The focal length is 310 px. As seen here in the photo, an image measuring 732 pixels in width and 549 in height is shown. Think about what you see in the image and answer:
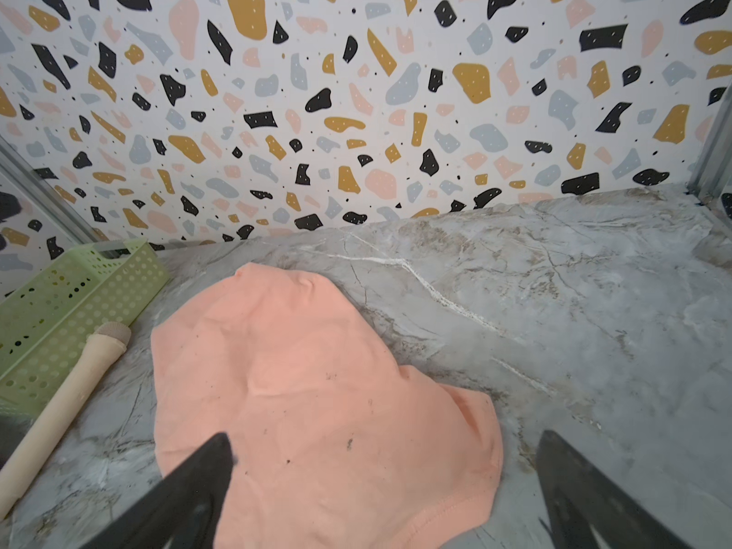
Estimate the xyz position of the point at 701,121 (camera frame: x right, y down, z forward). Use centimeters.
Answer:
(46.8, -20.0, 40.0)

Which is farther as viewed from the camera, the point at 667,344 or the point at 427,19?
the point at 427,19

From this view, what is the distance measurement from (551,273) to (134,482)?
0.53m

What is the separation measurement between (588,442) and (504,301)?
161mm

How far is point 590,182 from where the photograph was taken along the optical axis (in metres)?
0.48

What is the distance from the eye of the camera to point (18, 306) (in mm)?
575

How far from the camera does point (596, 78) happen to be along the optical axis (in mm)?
395

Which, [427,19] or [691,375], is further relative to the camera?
[427,19]

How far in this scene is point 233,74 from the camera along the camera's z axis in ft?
1.57

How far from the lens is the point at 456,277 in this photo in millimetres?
426

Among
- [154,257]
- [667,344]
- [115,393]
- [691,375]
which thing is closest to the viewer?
[691,375]

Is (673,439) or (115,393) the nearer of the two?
(673,439)

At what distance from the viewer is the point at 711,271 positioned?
12.80 inches

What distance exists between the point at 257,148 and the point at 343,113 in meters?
0.17

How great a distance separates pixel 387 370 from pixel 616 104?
1.520 ft

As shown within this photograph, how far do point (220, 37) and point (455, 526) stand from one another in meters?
0.61

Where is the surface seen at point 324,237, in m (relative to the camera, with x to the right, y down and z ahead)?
(-0.076, -0.065, 0.586)

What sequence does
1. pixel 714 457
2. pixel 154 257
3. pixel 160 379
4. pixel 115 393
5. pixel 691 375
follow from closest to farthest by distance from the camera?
pixel 714 457 → pixel 691 375 → pixel 160 379 → pixel 115 393 → pixel 154 257

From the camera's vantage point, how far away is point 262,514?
292 mm

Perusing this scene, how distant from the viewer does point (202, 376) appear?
398mm

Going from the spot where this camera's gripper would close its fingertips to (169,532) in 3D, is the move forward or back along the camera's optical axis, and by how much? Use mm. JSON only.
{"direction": "back", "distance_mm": 23}

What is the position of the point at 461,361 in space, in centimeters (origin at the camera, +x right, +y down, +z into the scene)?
(10.7, 9.0, 33.7)

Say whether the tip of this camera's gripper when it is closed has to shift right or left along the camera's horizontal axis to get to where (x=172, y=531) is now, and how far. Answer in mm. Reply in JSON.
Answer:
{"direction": "left", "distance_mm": 48}

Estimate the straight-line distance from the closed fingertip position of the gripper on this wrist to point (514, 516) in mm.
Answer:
222

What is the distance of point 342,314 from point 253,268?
0.574 feet

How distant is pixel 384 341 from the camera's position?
1.266ft

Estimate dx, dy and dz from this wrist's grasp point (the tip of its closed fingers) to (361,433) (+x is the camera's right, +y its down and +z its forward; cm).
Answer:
(-0.8, 9.9, 21.7)
